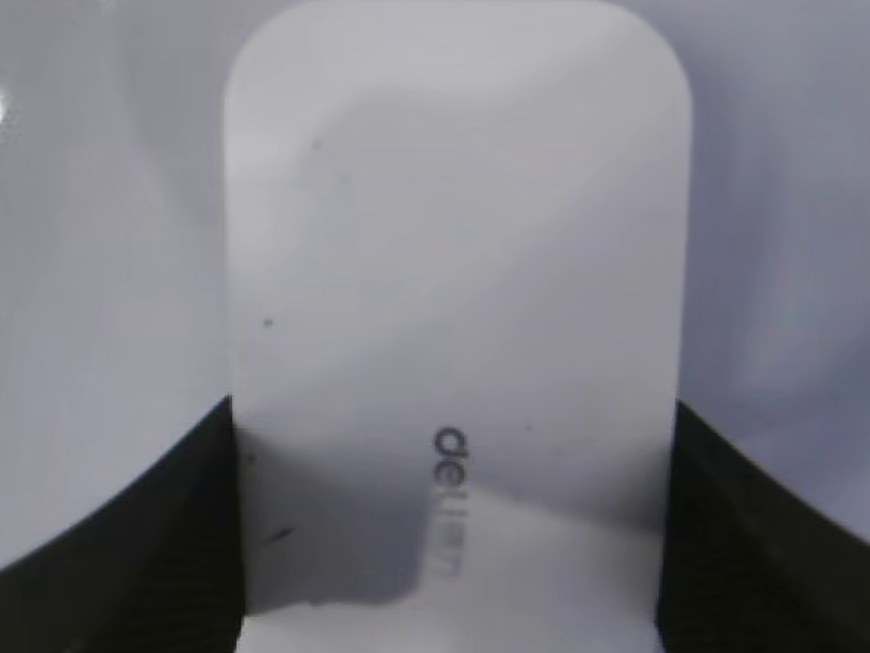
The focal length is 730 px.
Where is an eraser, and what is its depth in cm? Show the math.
Position in the image: (452, 253)
Opposite edges: (232, 334), (680, 334)
Size in the image = 680 - 232 = 448 px
True size ≈ 6.1 cm
Depth = focal length · true size / size in the image = 730 · 6.1 / 448 = 9.9 cm
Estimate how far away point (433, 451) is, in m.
0.101
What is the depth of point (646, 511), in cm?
10.2
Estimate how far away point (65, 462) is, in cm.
15.6
